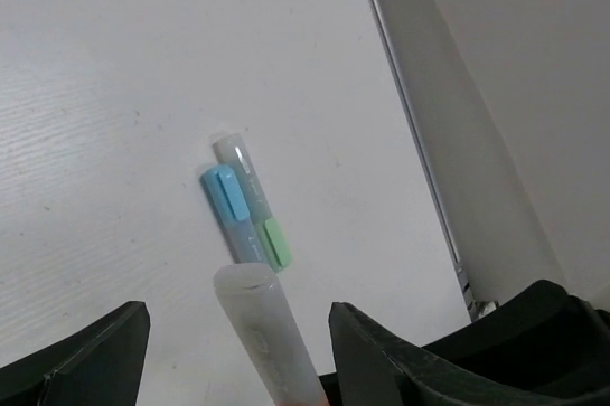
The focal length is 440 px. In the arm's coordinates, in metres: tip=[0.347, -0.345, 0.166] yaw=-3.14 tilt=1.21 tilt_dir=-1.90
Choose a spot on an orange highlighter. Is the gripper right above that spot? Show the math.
Orange highlighter: pixel (247, 289)
Spot straight below the gripper: (223, 311)
Gap right in the image: about 0.005 m
Gap up in the image: about 0.007 m
Image right, in the arm's axes = (cos(yaw), sin(yaw)) = (cos(-3.14), sin(-3.14)) = (-1.000, -0.002)
Image up, in the arm's axes = (-sin(yaw), cos(yaw)) = (0.002, -1.000)
Move = gap right * image right + gap up * image up = 0.005 * (-1.000, -0.002) + 0.007 * (0.002, -1.000) = (-0.005, -0.007) m
Target = tip + move = (0.347, -0.345) + (-0.005, -0.007) = (0.342, -0.352) m
Length of the move = sqrt((-0.005)^2 + (-0.007)^2) = 0.009 m
Lined up (within 0.02 m)? 0.009 < 0.02, so yes
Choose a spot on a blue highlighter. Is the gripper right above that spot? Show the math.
Blue highlighter: pixel (221, 182)
Spot straight below the gripper: (223, 311)
Gap right in the image: about 0.091 m
Gap up in the image: about 0.110 m
Image right, in the arm's axes = (cos(yaw), sin(yaw)) = (cos(-3.14), sin(-3.14)) = (-1.000, -0.002)
Image up, in the arm's axes = (-sin(yaw), cos(yaw)) = (0.002, -1.000)
Move = gap right * image right + gap up * image up = 0.091 * (-1.000, -0.002) + 0.110 * (0.002, -1.000) = (-0.091, -0.110) m
Target = tip + move = (0.347, -0.345) + (-0.091, -0.110) = (0.256, -0.455) m
Length of the move = sqrt((-0.091)^2 + (-0.110)^2) = 0.143 m
Lined up (within 0.02 m)? 0.143 >= 0.02, so no
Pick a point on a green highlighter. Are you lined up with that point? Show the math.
Green highlighter: pixel (231, 150)
Spot straight below the gripper: (223, 311)
Gap right in the image: about 0.102 m
Gap up in the image: about 0.140 m
Image right, in the arm's axes = (cos(yaw), sin(yaw)) = (cos(-3.14), sin(-3.14)) = (-1.000, -0.002)
Image up, in the arm's axes = (-sin(yaw), cos(yaw)) = (0.002, -1.000)
Move = gap right * image right + gap up * image up = 0.102 * (-1.000, -0.002) + 0.140 * (0.002, -1.000) = (-0.102, -0.140) m
Target = tip + move = (0.347, -0.345) + (-0.102, -0.140) = (0.245, -0.485) m
Length of the move = sqrt((-0.102)^2 + (-0.140)^2) = 0.173 m
Lined up (within 0.02 m)? 0.173 >= 0.02, so no
